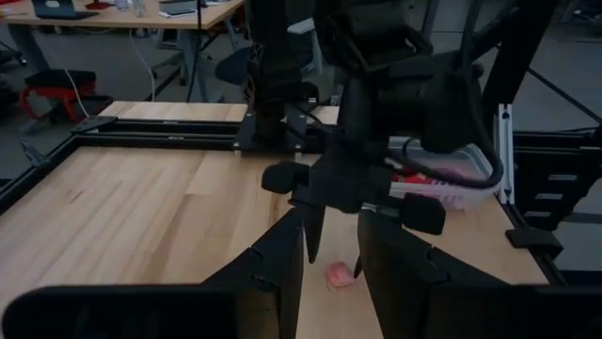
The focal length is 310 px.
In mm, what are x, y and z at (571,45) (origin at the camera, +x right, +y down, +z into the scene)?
(3037, -1429, 3409)

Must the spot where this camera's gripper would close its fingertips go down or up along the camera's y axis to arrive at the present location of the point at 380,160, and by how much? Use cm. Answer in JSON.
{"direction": "up", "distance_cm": 2.9}

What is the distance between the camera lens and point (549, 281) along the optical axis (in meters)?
0.352

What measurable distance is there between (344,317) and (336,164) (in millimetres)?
171

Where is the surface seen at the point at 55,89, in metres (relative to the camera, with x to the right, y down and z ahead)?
(-1.724, -0.574, 2.102)

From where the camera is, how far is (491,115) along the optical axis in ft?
1.575

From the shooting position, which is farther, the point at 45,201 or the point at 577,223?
the point at 577,223

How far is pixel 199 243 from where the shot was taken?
0.397 m

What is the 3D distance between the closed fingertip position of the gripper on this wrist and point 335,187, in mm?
142

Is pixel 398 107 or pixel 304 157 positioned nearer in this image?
pixel 398 107

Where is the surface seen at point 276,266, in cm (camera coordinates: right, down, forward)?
(-0.6, 2.0, 6.5)

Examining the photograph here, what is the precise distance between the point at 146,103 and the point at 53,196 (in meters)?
0.314

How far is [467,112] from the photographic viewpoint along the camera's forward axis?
8.60 inches

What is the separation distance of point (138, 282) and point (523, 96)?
3.056 metres

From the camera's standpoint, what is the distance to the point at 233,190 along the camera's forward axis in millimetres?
479

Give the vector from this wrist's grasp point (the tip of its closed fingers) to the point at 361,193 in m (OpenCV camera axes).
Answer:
(0.038, -0.002, 0.141)

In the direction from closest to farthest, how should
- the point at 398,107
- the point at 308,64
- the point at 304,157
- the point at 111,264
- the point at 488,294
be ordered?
the point at 488,294, the point at 398,107, the point at 111,264, the point at 304,157, the point at 308,64

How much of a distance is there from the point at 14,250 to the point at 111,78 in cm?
293.8

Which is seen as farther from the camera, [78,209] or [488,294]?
[78,209]

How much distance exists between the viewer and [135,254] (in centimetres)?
38.3

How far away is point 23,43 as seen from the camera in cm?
221.1

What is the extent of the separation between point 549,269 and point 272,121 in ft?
1.431

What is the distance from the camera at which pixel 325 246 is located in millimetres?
394

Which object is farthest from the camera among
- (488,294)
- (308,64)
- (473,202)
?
(308,64)

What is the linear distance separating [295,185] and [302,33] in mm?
1624

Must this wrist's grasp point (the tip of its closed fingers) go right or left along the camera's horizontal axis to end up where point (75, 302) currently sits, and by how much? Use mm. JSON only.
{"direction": "left", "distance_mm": 36}

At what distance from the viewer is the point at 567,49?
3.326m
